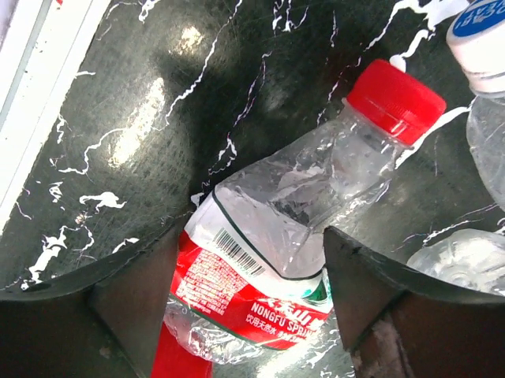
Operator: From the wrist camera's view, if the gripper slides left, is it moving away from or toward the red cap at 388,96?
(A) toward
(B) away from
Robot: B
Operator: After rotating the picture a whole turn, is the red cap at 388,96 on the left or right of the labelled bottle at 249,289?
(A) left
(B) right
Robot: B
